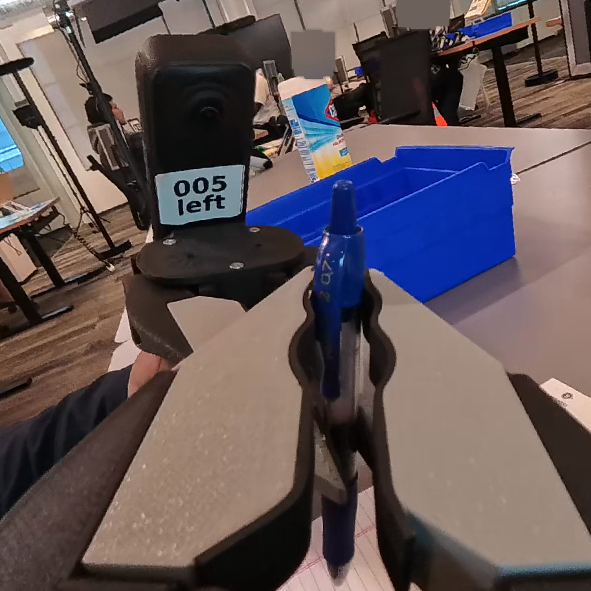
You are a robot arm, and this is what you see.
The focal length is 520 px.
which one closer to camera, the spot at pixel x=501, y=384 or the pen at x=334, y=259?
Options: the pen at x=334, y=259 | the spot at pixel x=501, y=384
the spot at pixel x=501, y=384
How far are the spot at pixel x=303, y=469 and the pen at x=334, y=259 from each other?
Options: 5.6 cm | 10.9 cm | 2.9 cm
5.6 cm
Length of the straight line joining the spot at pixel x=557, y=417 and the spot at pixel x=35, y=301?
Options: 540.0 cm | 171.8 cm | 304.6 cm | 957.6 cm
540.0 cm
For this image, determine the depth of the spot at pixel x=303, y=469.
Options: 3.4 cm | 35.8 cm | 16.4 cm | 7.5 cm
7.5 cm
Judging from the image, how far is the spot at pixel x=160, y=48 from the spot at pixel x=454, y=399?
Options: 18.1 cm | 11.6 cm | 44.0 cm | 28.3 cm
18.1 cm
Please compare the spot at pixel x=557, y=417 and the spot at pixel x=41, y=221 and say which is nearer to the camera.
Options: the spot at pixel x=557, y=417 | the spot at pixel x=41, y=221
the spot at pixel x=557, y=417
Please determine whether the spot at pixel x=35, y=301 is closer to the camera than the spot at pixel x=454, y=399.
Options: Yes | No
No
